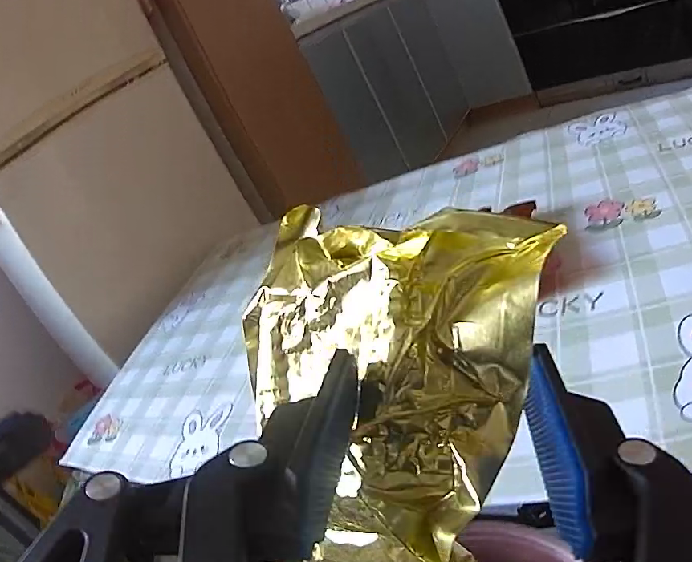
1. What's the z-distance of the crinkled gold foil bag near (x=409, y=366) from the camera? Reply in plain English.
The distance between the lens and the crinkled gold foil bag near (x=409, y=366) is 0.13 m.
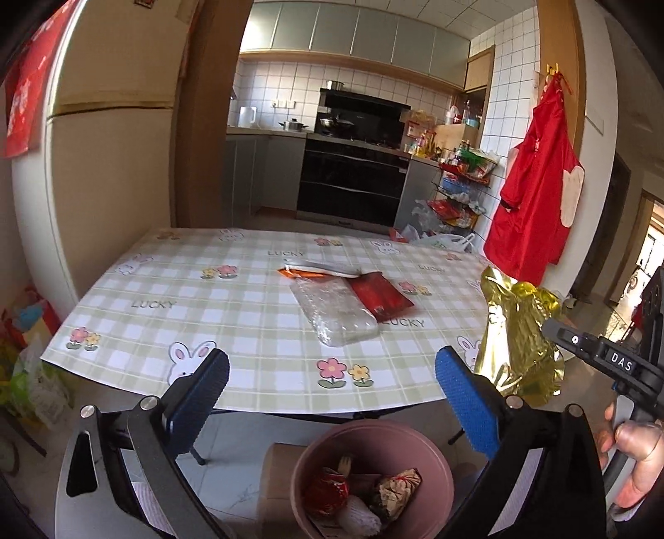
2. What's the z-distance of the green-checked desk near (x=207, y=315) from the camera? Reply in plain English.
The distance between the lens and the green-checked desk near (x=207, y=315) is 0.39 m.
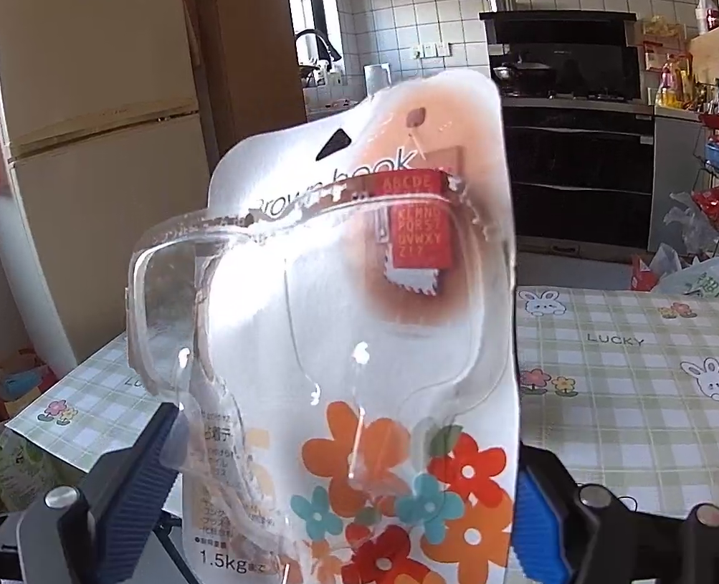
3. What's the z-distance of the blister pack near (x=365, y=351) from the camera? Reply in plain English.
The distance between the lens and the blister pack near (x=365, y=351) is 0.11 m.
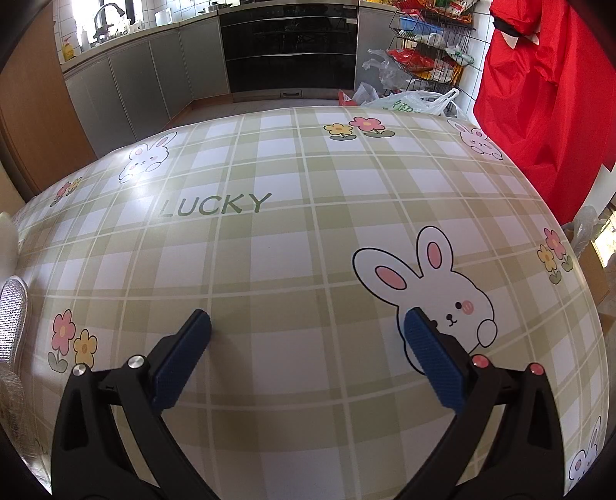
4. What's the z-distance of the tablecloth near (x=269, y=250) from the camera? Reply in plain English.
The distance between the lens and the tablecloth near (x=269, y=250) is 0.14 m.
